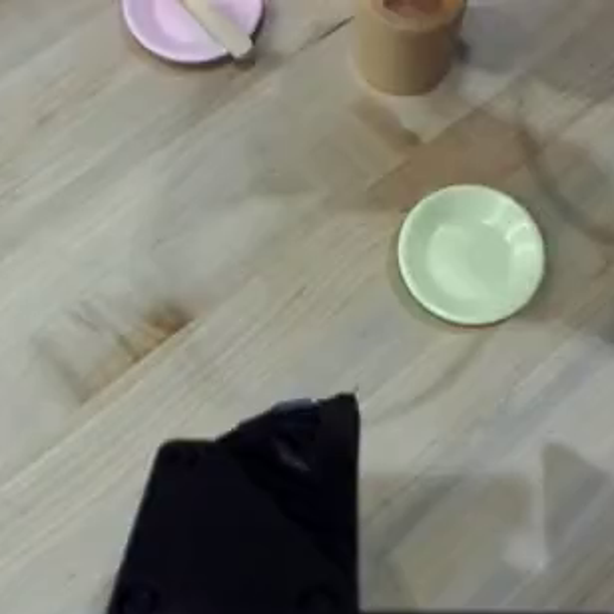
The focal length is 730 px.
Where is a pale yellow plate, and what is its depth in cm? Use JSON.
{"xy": [471, 242], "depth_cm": 40.0}
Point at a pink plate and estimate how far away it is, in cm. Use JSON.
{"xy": [164, 28], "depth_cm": 41.9}
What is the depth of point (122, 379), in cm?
37.8
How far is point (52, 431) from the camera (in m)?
0.37
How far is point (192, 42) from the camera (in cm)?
41.8
